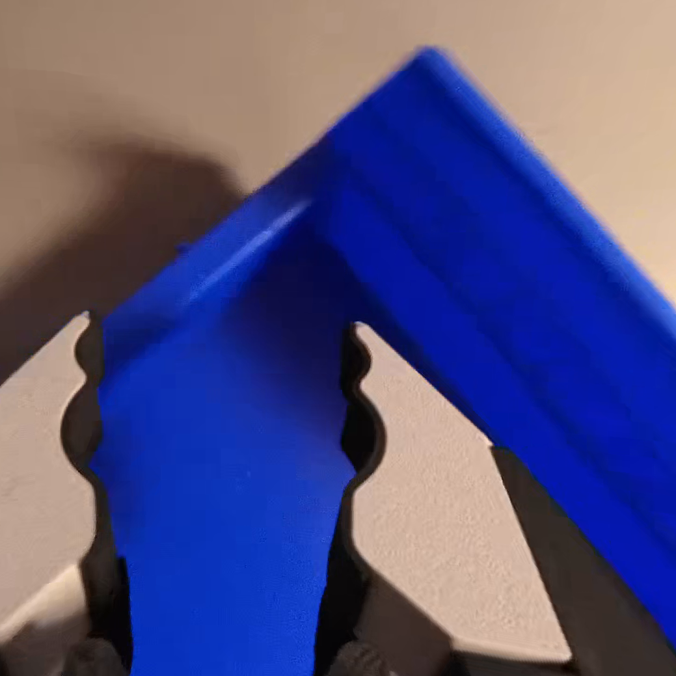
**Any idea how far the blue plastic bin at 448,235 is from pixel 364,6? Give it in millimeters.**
137 millimeters

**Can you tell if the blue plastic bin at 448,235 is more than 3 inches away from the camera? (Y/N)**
Y

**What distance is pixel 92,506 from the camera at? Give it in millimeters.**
71 millimeters

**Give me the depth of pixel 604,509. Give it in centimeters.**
20.6 centimeters

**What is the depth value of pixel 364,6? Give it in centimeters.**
24.5 centimeters

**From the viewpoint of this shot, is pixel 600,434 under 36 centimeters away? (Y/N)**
Y

